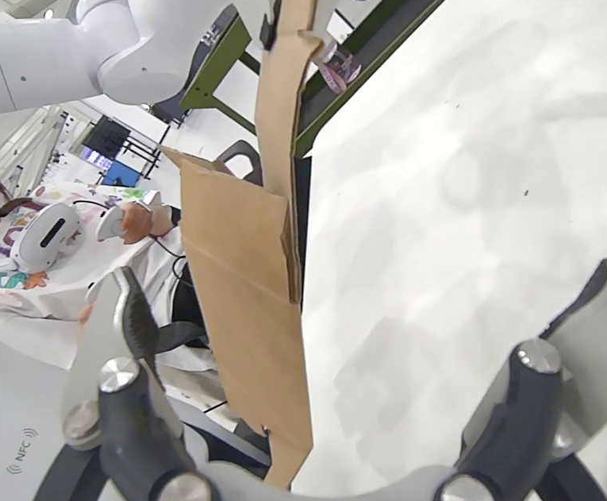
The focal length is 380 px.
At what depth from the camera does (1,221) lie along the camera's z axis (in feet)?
2.648

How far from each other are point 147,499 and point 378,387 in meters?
0.270

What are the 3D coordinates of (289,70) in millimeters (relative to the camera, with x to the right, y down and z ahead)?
(-4, -53, 109)

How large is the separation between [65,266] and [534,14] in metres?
0.898

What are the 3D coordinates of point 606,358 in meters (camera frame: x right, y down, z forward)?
(0.062, 0.022, 0.069)

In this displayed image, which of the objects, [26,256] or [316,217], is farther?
[26,256]

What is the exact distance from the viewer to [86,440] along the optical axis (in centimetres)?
8.0

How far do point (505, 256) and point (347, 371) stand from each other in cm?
17.6

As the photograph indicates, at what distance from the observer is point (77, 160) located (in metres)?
4.249

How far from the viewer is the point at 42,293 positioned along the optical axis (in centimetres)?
79.2

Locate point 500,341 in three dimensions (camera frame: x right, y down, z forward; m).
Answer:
(0.127, 0.059, 0.234)

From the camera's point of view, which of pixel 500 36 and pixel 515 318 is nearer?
pixel 515 318

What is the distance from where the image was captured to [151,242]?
0.859 metres

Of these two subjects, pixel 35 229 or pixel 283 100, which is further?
pixel 35 229

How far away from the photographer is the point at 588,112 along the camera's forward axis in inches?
9.33

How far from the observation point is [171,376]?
874 mm

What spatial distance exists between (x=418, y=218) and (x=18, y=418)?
0.402m

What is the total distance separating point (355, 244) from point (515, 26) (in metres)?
0.270

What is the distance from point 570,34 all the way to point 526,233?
18.0cm

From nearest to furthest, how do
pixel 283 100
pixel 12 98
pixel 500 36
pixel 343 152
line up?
pixel 283 100 → pixel 500 36 → pixel 12 98 → pixel 343 152

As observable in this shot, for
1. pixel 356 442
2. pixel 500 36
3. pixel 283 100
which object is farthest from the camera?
pixel 500 36

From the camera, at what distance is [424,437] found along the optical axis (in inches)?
10.06

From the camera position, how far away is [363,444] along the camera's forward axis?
11.78 inches
